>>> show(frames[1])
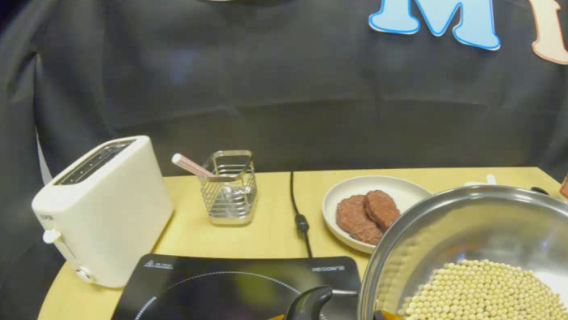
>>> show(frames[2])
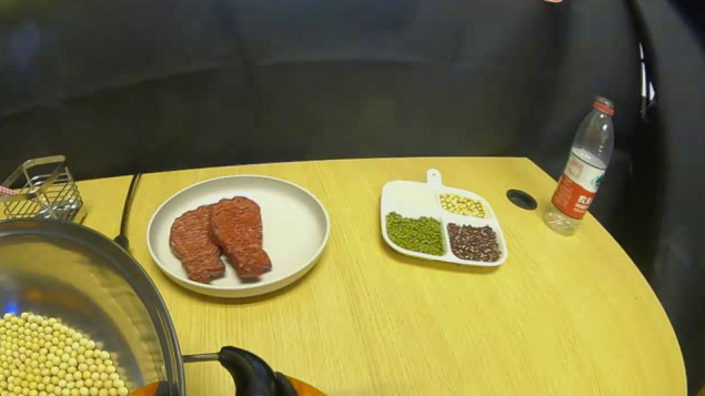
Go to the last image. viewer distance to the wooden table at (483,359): 29.9 cm.
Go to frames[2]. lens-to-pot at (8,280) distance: 15.2 cm.
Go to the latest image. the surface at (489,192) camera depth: 58.1 cm.
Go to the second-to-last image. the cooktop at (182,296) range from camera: 23.2 cm.
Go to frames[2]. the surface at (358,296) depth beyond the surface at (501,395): 8.8 cm.
